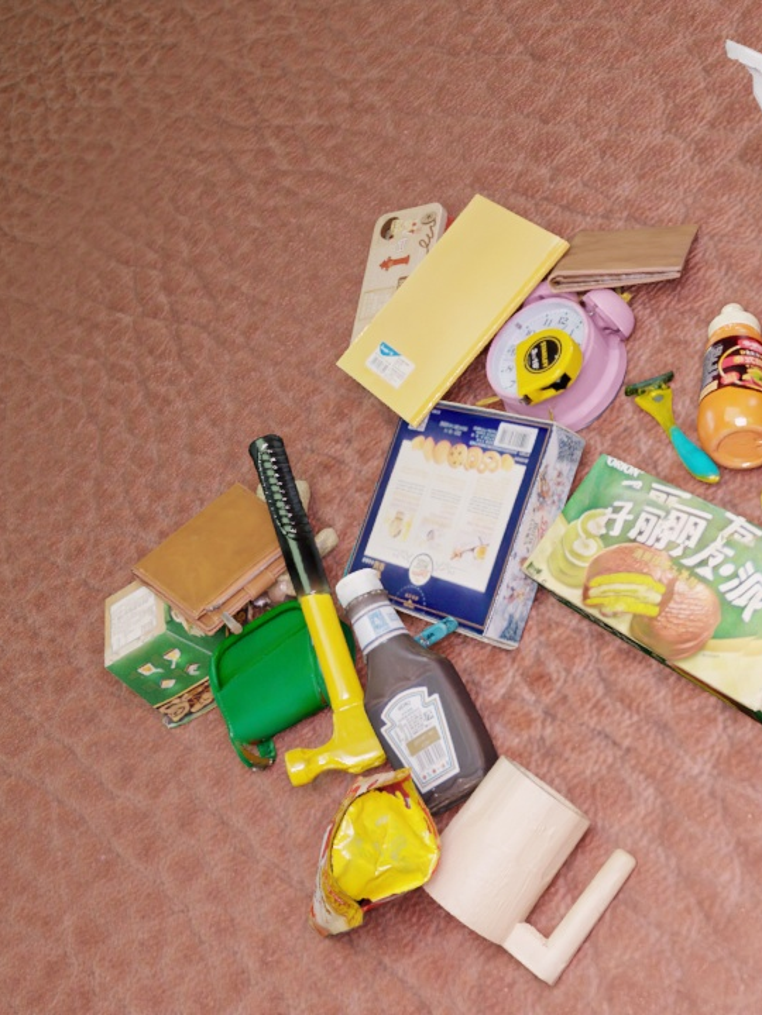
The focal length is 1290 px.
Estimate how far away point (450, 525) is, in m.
1.062
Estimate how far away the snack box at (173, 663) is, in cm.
121.2
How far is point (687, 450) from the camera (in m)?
1.005
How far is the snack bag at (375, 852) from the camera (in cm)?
94.1
